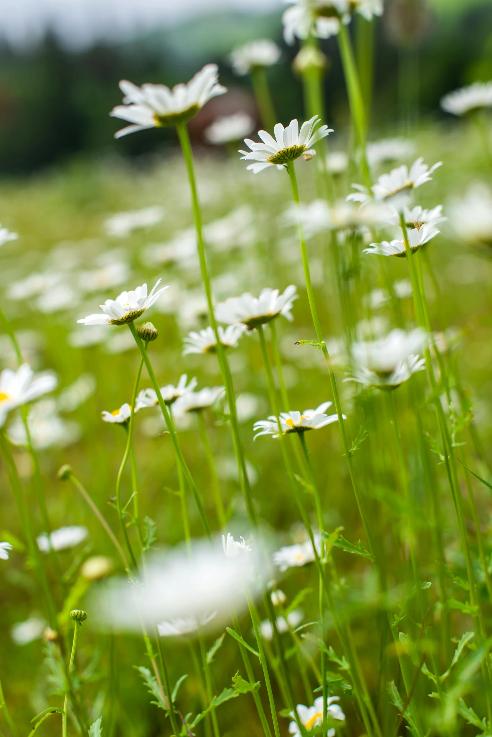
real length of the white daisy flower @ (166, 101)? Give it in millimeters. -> roughly 49 millimeters
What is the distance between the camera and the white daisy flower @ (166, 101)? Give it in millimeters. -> roughly 358 millimeters
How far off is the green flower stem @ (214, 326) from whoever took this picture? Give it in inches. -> roughly 14.1 inches
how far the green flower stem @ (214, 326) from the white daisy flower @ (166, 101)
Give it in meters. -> roughly 0.098 meters
